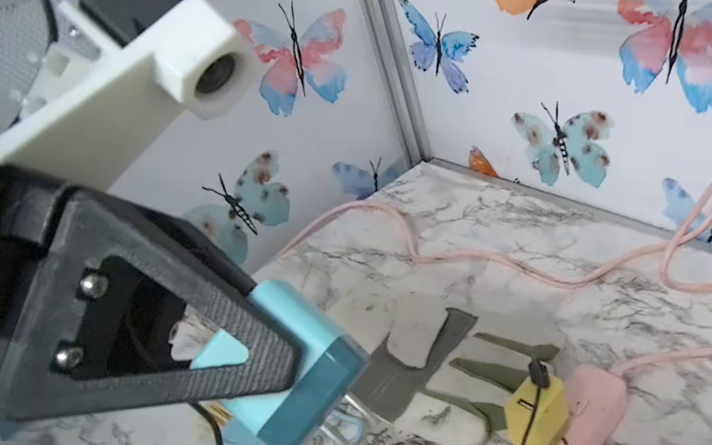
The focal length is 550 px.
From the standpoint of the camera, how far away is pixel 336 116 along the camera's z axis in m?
0.803

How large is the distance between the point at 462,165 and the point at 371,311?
324 millimetres

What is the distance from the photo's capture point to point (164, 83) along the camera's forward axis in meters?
0.212

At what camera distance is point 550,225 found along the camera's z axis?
0.600m

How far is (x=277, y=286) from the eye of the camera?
194 mm

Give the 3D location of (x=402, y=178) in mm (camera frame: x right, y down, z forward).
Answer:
(71, -58, 798)

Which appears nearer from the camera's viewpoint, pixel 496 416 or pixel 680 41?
pixel 496 416

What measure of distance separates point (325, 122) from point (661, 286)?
0.494m

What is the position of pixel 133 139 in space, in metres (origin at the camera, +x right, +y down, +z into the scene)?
(-0.074, -0.026, 0.226)

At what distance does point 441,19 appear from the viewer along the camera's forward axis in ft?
2.328

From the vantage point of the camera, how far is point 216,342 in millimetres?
190

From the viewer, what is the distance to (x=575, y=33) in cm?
55.0

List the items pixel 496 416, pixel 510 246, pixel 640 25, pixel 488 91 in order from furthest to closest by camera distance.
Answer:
pixel 488 91 → pixel 510 246 → pixel 640 25 → pixel 496 416

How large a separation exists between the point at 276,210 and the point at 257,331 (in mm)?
618

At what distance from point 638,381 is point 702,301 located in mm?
108

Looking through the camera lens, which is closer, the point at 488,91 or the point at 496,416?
the point at 496,416

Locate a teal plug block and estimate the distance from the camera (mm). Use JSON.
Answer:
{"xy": [316, 373], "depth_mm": 178}

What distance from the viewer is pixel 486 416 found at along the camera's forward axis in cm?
40.8
